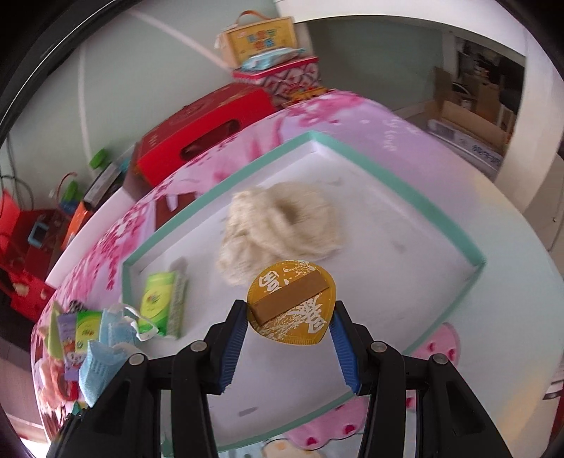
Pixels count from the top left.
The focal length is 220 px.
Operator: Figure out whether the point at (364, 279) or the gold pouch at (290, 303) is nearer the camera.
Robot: gold pouch at (290, 303)
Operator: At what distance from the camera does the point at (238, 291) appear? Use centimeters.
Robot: 18.7
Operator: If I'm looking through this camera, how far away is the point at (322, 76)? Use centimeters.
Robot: 65.6
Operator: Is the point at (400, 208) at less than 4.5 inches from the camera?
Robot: Nope
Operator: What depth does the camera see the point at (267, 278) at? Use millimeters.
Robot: 124
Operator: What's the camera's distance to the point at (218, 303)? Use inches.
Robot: 7.4
